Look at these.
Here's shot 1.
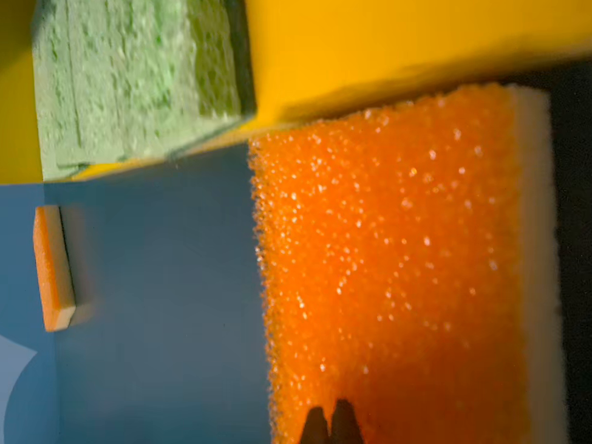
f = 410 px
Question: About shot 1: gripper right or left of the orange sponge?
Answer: left

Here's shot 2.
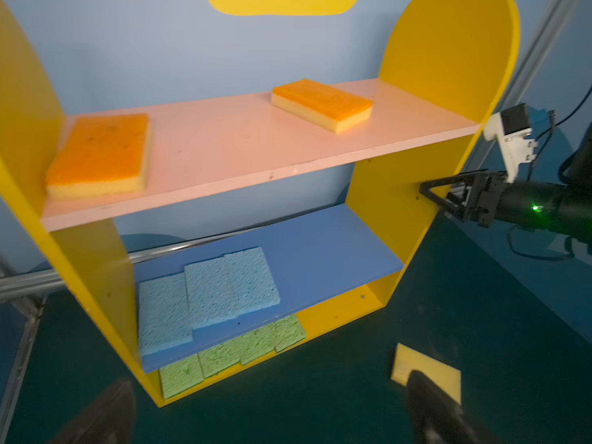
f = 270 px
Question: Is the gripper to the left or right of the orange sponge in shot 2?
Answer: right

